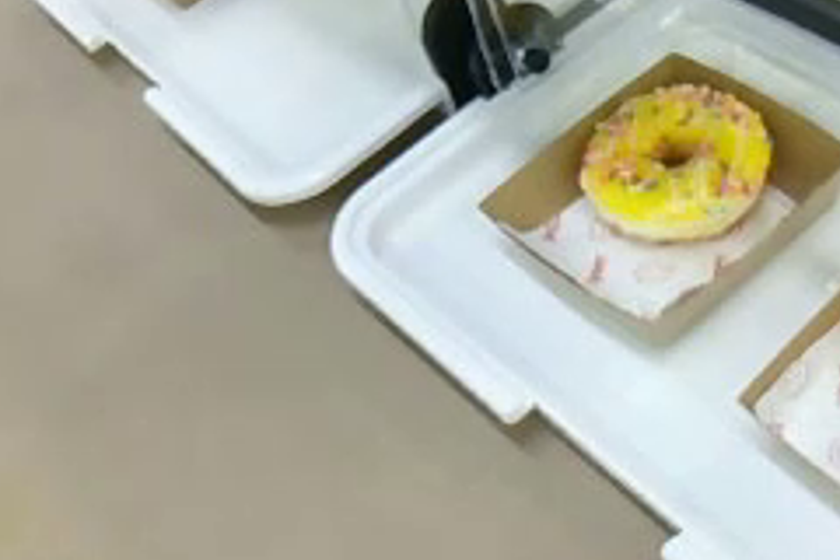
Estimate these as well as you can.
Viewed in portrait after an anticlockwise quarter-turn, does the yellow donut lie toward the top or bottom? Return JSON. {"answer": "top"}
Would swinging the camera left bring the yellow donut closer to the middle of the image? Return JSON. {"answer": "no"}
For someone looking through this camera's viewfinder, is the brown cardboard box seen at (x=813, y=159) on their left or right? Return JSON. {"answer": "right"}
